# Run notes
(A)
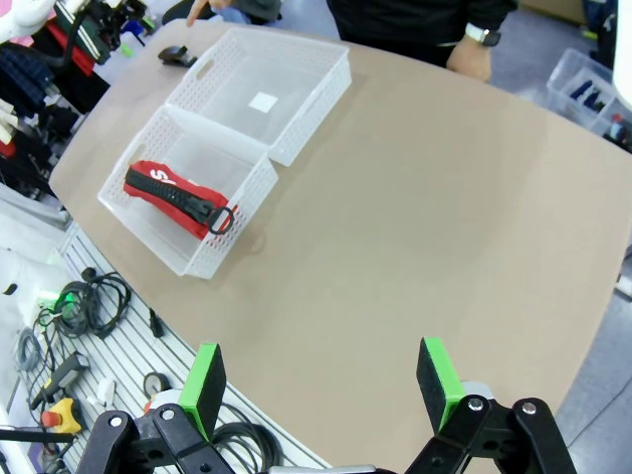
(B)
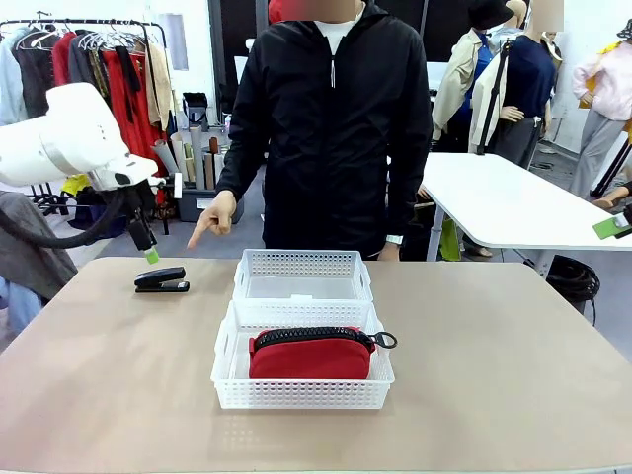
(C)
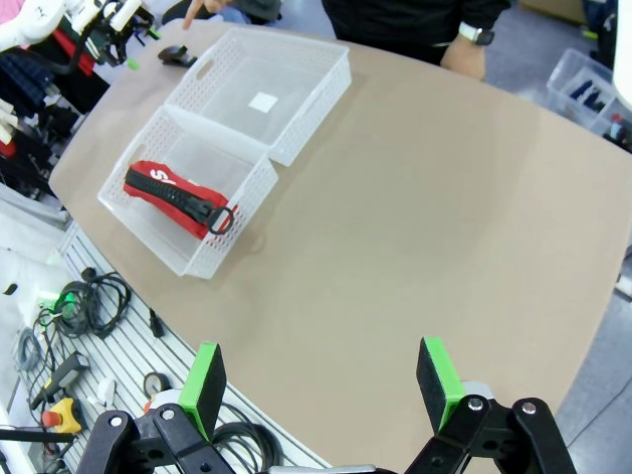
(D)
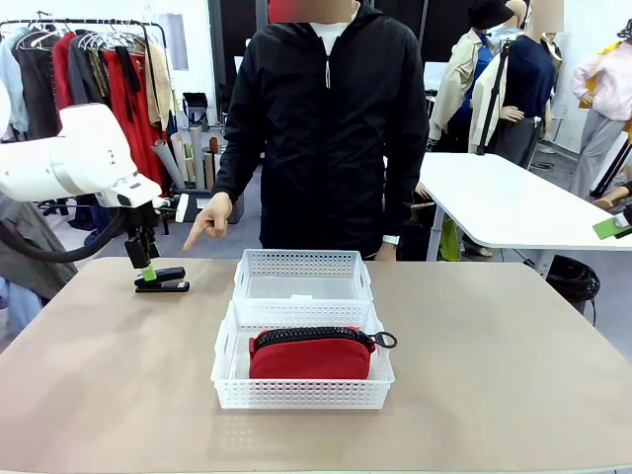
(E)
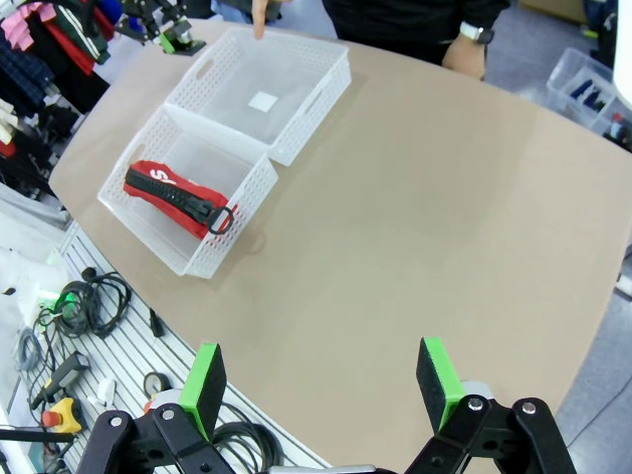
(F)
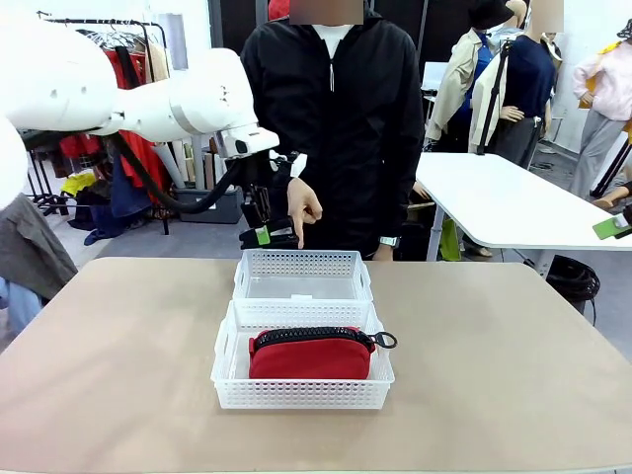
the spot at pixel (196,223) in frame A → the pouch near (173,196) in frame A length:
5.4 cm
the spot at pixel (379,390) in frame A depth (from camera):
41.7 cm
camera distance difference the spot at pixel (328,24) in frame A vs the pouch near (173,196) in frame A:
150.9 cm
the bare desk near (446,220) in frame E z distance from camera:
46.3 cm
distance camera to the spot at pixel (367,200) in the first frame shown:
50.8 cm
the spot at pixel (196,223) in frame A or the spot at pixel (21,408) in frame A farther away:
the spot at pixel (21,408) in frame A
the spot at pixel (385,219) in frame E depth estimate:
49.0 cm
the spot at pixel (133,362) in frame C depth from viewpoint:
69.6 cm
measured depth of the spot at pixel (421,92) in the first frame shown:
54.4 cm
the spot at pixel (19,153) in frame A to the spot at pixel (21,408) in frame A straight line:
234.2 cm
